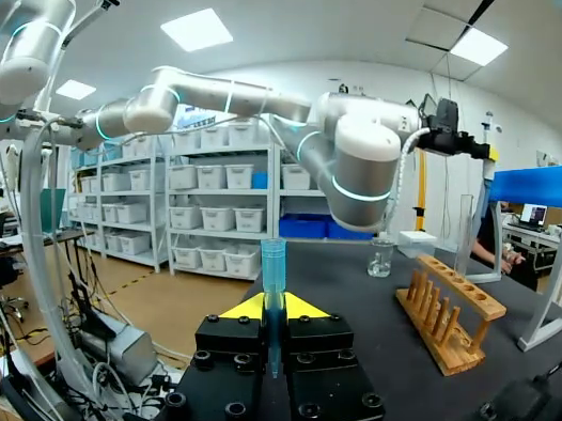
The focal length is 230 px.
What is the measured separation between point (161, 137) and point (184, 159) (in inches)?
17.25

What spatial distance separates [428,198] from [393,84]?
1.449 meters

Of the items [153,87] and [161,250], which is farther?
[161,250]

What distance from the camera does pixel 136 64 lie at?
2072mm

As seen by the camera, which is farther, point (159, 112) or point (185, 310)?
point (185, 310)

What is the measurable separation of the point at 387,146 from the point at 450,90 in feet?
10.366

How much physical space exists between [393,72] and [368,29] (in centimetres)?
80.7

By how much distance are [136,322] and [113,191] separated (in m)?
1.903

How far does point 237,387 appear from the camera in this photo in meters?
0.054

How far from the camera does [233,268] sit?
2.137 m

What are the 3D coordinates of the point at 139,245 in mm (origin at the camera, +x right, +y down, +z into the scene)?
(-1852, 451, 2517)

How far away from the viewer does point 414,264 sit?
1.870ft

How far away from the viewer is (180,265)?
226.1 centimetres

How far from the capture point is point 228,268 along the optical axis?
215.0 centimetres

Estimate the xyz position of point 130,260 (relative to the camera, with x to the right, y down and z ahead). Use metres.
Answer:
(-2.079, 0.685, 2.577)

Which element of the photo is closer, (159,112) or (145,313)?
(159,112)

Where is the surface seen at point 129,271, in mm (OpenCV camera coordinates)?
(-1817, 737, 2203)

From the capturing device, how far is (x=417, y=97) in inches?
86.46

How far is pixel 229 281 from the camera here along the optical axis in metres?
2.227

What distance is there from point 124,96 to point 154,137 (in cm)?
193.9

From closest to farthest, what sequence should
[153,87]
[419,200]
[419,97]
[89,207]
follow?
[153,87] < [419,200] < [419,97] < [89,207]

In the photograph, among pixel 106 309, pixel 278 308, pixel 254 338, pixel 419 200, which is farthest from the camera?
pixel 419 200

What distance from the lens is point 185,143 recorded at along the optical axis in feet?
7.175
